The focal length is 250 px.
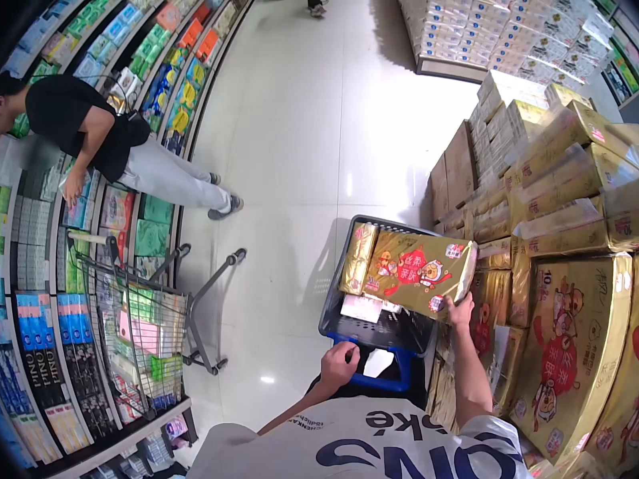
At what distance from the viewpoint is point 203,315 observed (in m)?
1.545

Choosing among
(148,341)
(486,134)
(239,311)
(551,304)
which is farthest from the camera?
(239,311)

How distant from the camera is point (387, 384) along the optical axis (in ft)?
1.800

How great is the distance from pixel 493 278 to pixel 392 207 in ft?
2.726

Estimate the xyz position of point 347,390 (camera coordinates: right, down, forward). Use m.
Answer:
(0.067, 0.374, 0.528)

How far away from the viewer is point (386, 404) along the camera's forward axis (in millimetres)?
338

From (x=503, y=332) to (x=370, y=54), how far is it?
192.1 cm

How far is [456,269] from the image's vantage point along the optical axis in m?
0.665

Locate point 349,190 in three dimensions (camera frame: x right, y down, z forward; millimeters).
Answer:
(176, -285, 1413)

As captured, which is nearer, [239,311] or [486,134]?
[486,134]

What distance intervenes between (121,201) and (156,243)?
39.0cm

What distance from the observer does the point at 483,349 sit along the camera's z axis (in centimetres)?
57.5

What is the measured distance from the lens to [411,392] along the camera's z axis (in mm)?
523

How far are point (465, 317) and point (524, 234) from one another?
0.898 feet

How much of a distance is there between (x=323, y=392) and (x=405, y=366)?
26.9 cm

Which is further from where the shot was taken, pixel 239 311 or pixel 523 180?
pixel 239 311

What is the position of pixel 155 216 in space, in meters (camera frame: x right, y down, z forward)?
(-1.063, -0.150, 1.343)

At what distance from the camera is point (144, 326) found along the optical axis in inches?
35.58

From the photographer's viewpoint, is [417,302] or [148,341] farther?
[148,341]

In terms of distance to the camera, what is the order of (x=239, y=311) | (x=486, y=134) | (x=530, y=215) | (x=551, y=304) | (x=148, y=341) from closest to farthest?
(x=551, y=304) < (x=530, y=215) < (x=486, y=134) < (x=148, y=341) < (x=239, y=311)

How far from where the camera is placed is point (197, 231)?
1615 millimetres

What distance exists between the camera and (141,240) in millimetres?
1257

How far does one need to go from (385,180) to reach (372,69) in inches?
35.49
